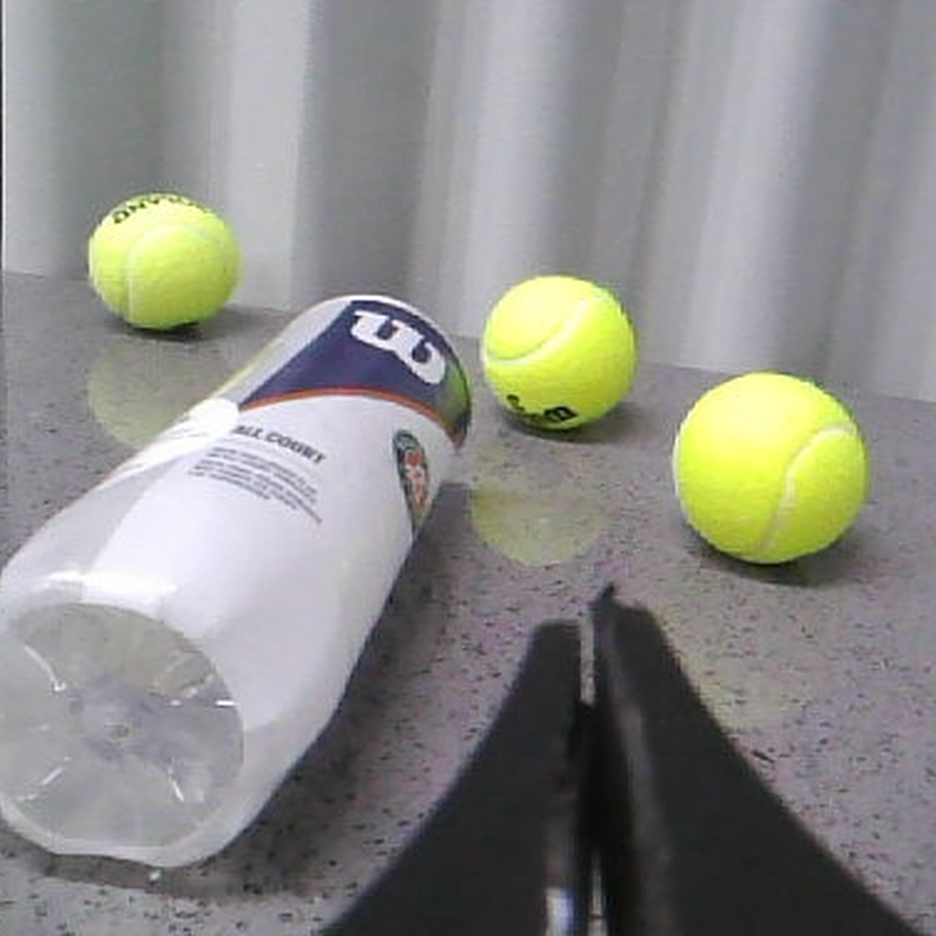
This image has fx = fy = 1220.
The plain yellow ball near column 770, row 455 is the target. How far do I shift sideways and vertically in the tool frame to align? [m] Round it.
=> right by 0.06 m / down by 0.10 m
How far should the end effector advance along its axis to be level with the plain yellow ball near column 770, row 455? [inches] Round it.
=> 11 in
